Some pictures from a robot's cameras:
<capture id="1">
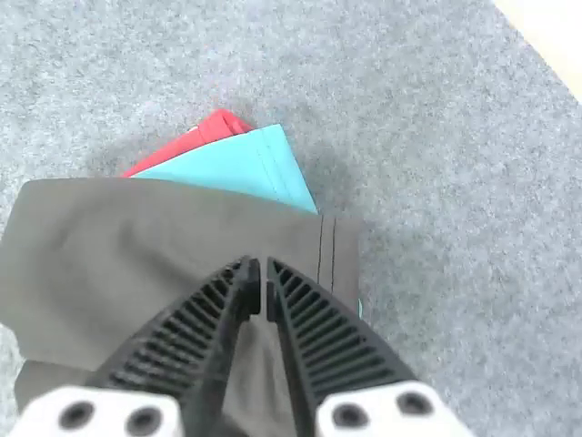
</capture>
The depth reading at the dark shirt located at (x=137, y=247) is 17 centimetres.
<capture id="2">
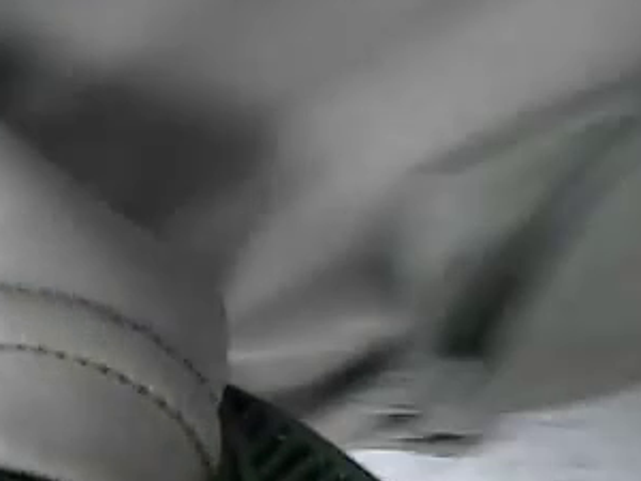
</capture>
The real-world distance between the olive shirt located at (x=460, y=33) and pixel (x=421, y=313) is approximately 6 centimetres.
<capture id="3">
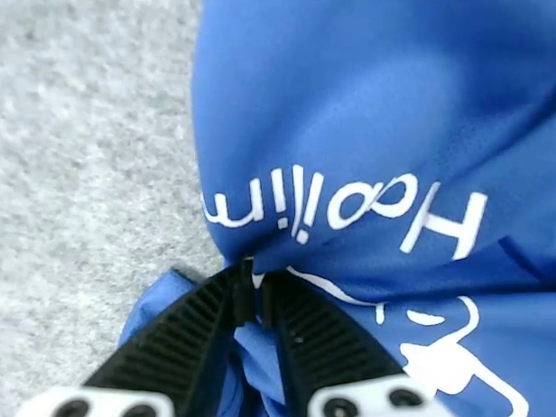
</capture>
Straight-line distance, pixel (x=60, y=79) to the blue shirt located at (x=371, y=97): 8 centimetres.
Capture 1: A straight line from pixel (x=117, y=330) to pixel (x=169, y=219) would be 5 centimetres long.
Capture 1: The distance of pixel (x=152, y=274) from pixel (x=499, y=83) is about 26 centimetres.
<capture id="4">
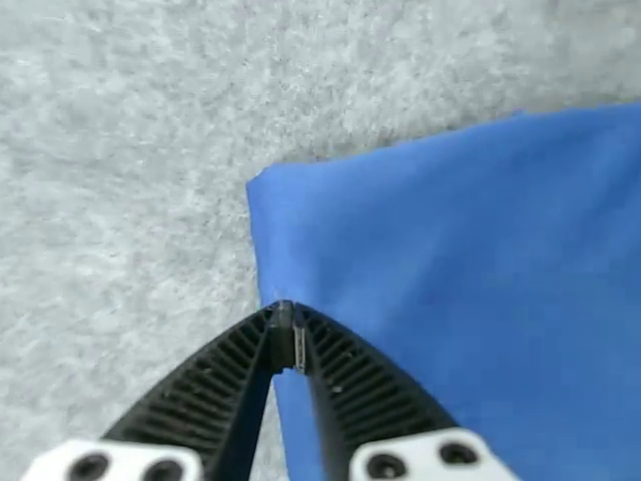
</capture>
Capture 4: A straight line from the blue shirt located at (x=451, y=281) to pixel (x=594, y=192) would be 5 centimetres long.
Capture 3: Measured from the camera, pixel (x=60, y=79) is 10 centimetres away.
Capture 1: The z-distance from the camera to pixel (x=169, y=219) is 18 centimetres.
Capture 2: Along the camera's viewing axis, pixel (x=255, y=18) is 17 centimetres out.
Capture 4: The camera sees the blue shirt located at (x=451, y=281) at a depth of 16 centimetres.
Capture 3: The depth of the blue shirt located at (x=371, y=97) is 10 centimetres.
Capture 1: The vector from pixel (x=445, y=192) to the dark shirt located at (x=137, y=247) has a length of 20 centimetres.
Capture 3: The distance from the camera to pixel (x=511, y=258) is 12 centimetres.
